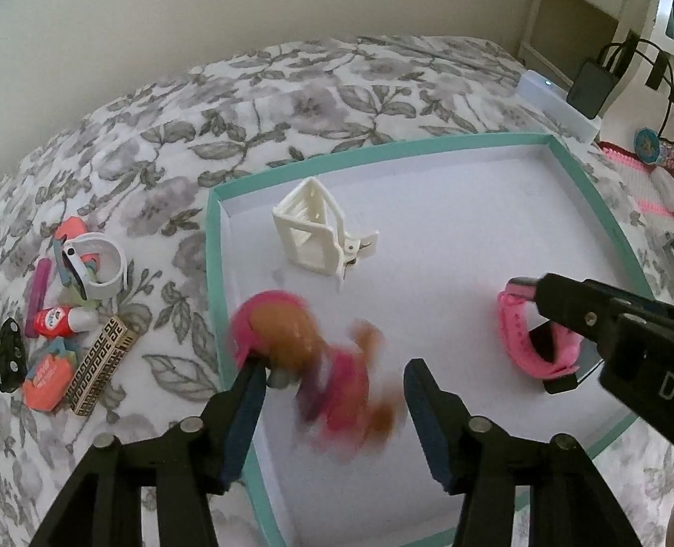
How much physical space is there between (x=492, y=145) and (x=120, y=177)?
0.344m

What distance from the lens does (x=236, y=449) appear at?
7.4 centimetres

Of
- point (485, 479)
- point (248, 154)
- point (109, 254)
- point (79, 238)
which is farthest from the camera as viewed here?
point (248, 154)

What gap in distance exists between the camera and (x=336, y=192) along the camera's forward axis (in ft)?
0.696

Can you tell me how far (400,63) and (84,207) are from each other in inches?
15.44

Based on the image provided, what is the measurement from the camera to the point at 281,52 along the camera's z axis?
33.7 cm

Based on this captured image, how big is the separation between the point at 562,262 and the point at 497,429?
0.566 ft

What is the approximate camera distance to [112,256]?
20.1 cm

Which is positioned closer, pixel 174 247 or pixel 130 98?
pixel 174 247

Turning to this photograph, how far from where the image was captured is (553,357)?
0.123m

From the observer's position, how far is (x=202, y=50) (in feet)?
1.122

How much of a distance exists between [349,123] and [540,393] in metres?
0.256

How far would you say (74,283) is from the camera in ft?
0.581

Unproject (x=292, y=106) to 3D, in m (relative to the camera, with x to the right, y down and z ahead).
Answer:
(-0.041, -0.158, 0.260)

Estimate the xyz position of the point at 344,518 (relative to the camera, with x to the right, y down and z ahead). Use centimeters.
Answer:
(0.5, 12.8, 12.5)

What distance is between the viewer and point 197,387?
161mm

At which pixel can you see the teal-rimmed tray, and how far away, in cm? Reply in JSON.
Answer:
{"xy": [213, 263], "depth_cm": 16.6}

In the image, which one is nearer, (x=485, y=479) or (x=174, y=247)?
(x=485, y=479)
